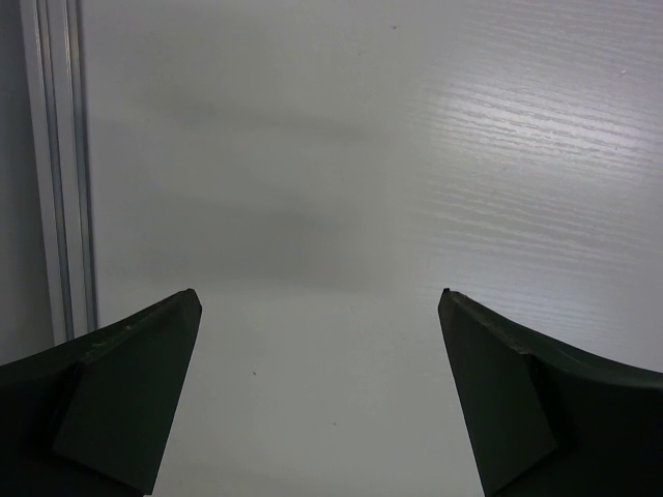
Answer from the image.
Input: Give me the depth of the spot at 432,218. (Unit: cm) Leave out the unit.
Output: 23.4
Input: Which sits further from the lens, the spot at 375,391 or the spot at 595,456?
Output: spot at 375,391
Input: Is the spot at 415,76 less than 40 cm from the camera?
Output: Yes
